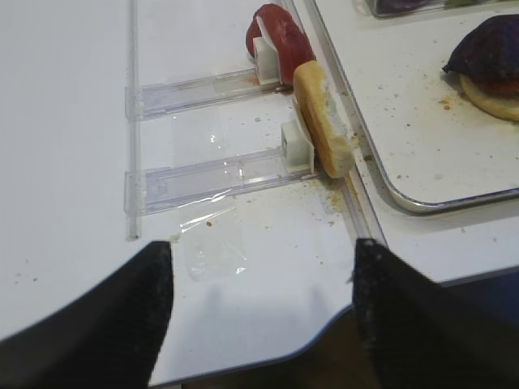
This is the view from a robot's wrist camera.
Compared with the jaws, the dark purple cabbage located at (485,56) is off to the right.
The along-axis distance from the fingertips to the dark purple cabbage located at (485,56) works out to 9.0 inches.
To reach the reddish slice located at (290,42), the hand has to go right.
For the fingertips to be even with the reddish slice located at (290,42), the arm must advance 10.0 inches.
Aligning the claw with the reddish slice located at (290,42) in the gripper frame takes 1.1 inches right and 2.1 inches up.
